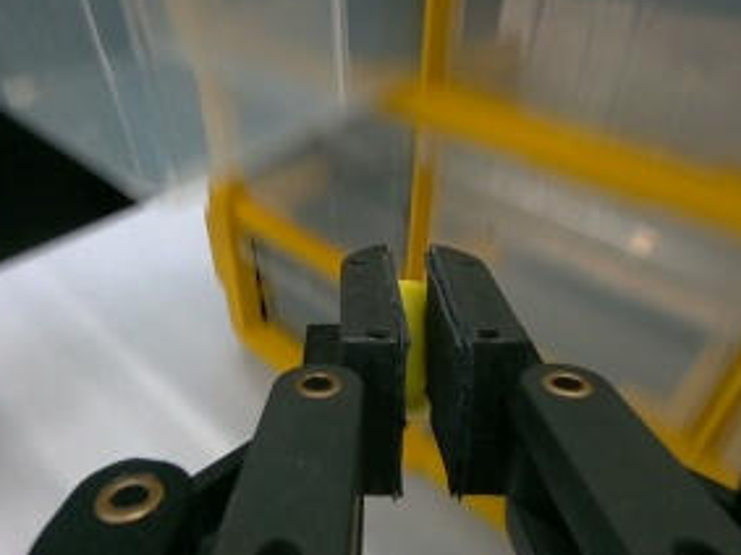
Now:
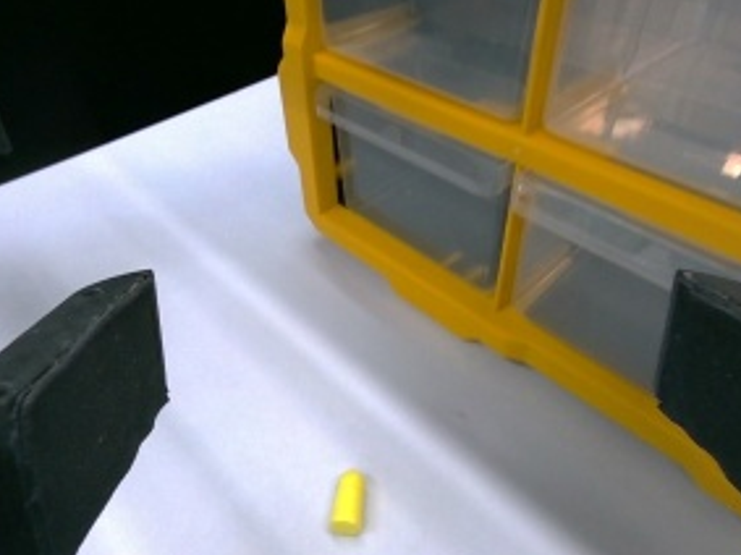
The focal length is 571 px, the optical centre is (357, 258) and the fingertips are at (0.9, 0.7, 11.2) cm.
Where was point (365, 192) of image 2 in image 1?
[285, 316]
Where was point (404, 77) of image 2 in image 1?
[317, 232]
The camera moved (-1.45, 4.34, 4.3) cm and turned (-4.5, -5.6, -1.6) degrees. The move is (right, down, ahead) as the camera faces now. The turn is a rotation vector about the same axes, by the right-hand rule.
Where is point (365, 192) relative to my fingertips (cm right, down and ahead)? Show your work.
Match in image 1: (285, 316)
Lens distortion: small
With the camera's turn undone = (285, 316) rotated by (4.5, 5.6, 1.6) degrees = (340, 269)
Disparity in y = 269 - 192 = 77 px
Pixels from centre = 269 - 258 = 11 px
Depth = (focal length × move down - pixels from centre × move ahead) / disparity = (571 × 4.34 - 11 × 4.3) / 77 = (2478.14 - 47.3) / 77 = 2430.84 / 77 = 31.6 cm
Right of the camera = (x - centre x) × depth / focal length = (365 - 357) × 31.6 / 571 = 0.4 cm
Down from the camera = (y - centre y) × depth / focal length = (192 - 258) × 31.6 / 571 = -3.7 cm
From the fingertips = (right, down, depth) - fingertips = (0.4, -3.7, 31.6) - (0.9, 0.7, 11.2) = (-0.5, -4.4, 20.4) cm
Between the fingers? no
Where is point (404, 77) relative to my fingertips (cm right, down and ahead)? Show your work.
Match in image 1: (317, 232)
Lens distortion: small
With the camera's turn undone = (317, 232) rotated by (4.5, 5.6, 1.6) degrees = (374, 187)
Disparity in y = 187 - 77 = 110 px
Pixels from centre = 187 - 258 = -71 px
Depth = (focal length × move down - pixels from centre × move ahead) / disparity = (571 × 4.34 - (-71) × 4.3) / 110 = (2478.14 - (-305.3)) / 110 = 2783.44 / 110 = 25.3 cm
Right of the camera = (x - centre x) × depth / focal length = (404 - 357) × 25.3 / 571 = 2.1 cm
Down from the camera = (y - centre y) × depth / focal length = (77 - 258) × 25.3 / 571 = -8.0 cm
From the fingertips = (right, down, depth) - fingertips = (2.1, -8.0, 25.3) - (0.9, 0.7, 11.2) = (1.2, -8.7, 14.1) cm
Between the fingers? no
